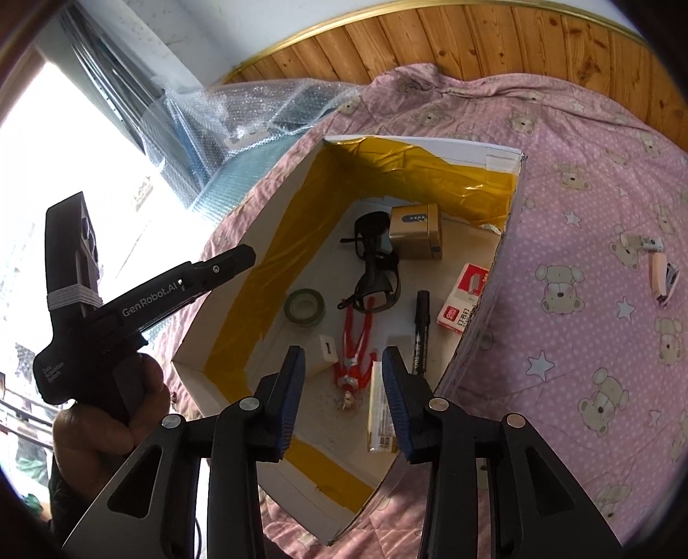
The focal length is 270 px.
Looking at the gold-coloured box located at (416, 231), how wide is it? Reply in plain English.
Width-wise, the gold-coloured box located at (416, 231) comes in at 5.3 cm.
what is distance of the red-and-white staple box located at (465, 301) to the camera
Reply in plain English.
The range from the camera to the red-and-white staple box located at (465, 301) is 23.4 cm.
